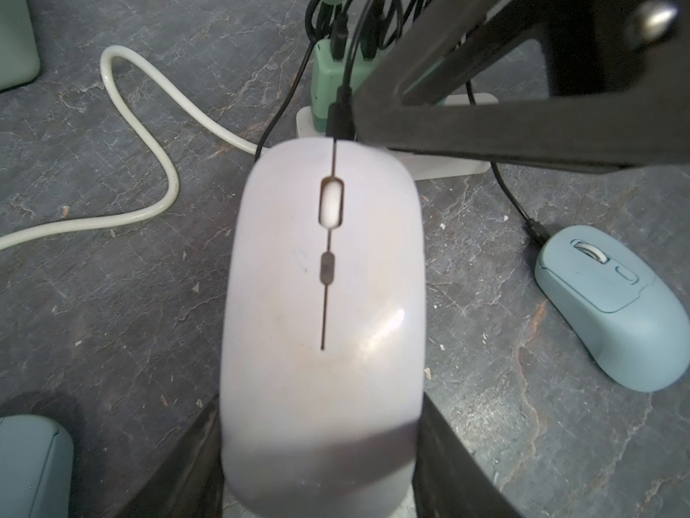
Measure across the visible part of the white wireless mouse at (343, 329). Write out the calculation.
Physical span ≈ 5.7 cm
Edges: (224, 325), (424, 332)
Span in pixels = √((424 - 224)² + (332 - 325)²) = 200 px
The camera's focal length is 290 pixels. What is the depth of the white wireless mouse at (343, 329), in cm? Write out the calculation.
Distance = focal length × physical span / span in pixels = 290 × 5.7 / 200 = 8.3 cm
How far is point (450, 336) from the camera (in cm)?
19.6
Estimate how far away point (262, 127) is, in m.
0.237
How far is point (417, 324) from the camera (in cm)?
8.2
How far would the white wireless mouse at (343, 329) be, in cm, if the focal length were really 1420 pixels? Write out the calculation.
Distance = focal length × physical span / span in pixels = 1420 × 5.7 / 200 = 40.5 cm
